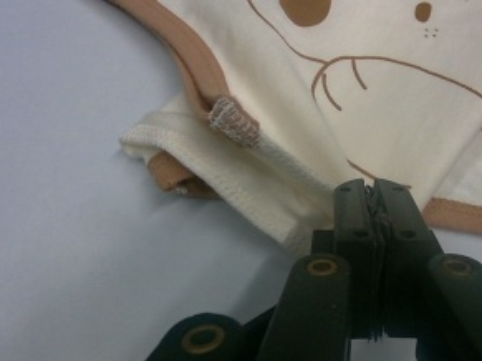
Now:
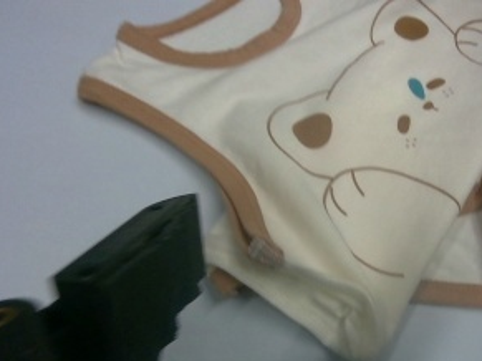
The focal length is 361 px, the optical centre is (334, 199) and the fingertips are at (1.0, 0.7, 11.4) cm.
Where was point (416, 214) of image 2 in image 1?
[433, 114]
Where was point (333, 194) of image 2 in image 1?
[326, 83]
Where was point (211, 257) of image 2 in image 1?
[154, 137]
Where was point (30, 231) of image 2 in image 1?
out of view
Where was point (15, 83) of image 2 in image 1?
out of view
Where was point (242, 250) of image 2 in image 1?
[199, 122]
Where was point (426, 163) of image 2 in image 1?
[450, 56]
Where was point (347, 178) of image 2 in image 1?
[345, 65]
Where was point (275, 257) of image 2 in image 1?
[247, 128]
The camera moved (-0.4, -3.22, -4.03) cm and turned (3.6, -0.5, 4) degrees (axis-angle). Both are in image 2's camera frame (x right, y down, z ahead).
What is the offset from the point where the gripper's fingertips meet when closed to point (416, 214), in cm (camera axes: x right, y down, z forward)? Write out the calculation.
Match in image 1: (433, 114)
Lens distortion: small
With the camera's turn undone = (433, 114) rotated by (-3.6, 0.5, -4) degrees = (430, 131)
Disparity in y = 131 - 214 = -83 px
Pixels from centre = 131 - 199 = -68 px
Depth = (focal length × move down - pixels from centre × move ahead) / disparity = (361 × (-3.22) - (-68) × (-4.03)) / (-83) = (-1162.42 - 274.04) / (-83) = -1436.46 / (-83) = 17.3 cm
Right of the camera = (x - centre x) × depth / focal length = (416 - 334) × 17.3 / 361 = 3.9 cm
Down from the camera = (y - centre y) × depth / focal length = (214 - 199) × 17.3 / 361 = 0.7 cm
From the fingertips = (right, down, depth) - fingertips = (3.9, 0.7, 17.3) - (1.0, 0.7, 11.4) = (2.9, 0.0, 5.9) cm
Between the fingers? no
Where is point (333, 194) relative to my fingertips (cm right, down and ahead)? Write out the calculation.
Match in image 1: (326, 83)
Lens distortion: small
With the camera's turn undone = (326, 83) rotated by (-3.6, 0.5, -4) degrees = (322, 108)
Disparity in y = 108 - 194 = -86 px
Pixels from centre = 108 - 199 = -91 px
Depth = (focal length × move down - pixels from centre × move ahead) / disparity = (361 × (-3.22) - (-91) × (-4.03)) / (-86) = (-1162.42 - 366.73) / (-86) = -1529.15 / (-86) = 17.8 cm
Right of the camera = (x - centre x) × depth / focal length = (333 - 334) × 17.8 / 361 = 0.0 cm
Down from the camera = (y - centre y) × depth / focal length = (194 - 199) × 17.8 / 361 = -0.2 cm
From the fingertips = (right, down, depth) - fingertips = (0.0, -0.2, 17.8) - (1.0, 0.7, 11.4) = (-1.0, -0.9, 6.4) cm
Between the fingers? no
